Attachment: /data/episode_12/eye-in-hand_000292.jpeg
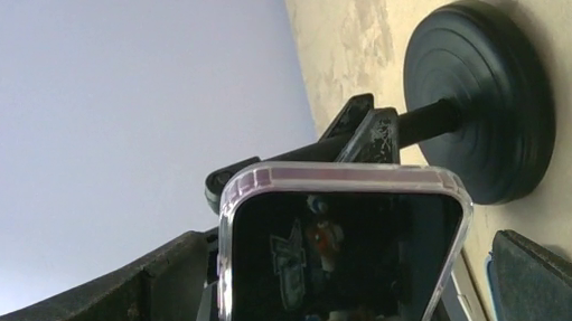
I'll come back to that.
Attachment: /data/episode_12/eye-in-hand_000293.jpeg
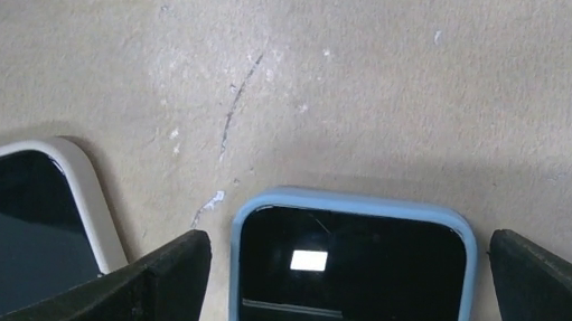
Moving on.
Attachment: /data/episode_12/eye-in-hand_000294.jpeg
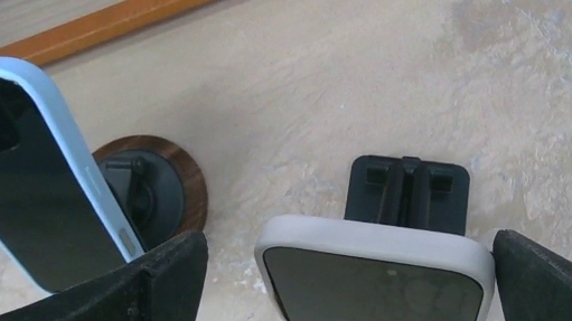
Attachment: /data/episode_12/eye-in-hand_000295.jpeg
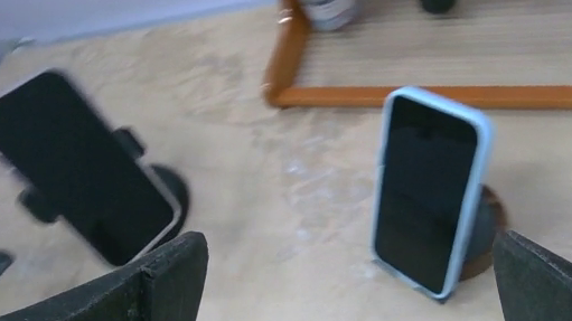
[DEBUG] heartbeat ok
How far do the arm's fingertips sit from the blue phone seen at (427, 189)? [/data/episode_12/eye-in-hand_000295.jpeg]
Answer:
The gap from the gripper tips to the blue phone seen at (427, 189) is around 19 cm.
